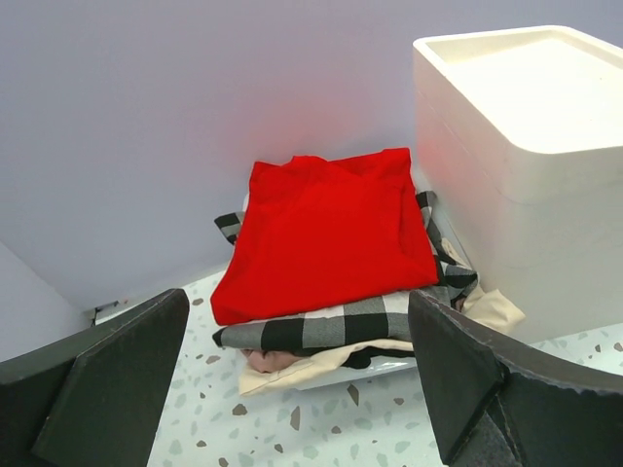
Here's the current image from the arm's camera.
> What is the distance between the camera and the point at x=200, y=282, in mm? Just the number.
637
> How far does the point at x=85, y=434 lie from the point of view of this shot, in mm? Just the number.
82
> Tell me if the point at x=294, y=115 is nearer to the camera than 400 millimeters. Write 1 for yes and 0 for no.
0
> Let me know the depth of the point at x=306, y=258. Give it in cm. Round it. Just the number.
45
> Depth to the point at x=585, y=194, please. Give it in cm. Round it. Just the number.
29
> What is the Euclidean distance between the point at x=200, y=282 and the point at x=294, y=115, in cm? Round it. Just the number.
31
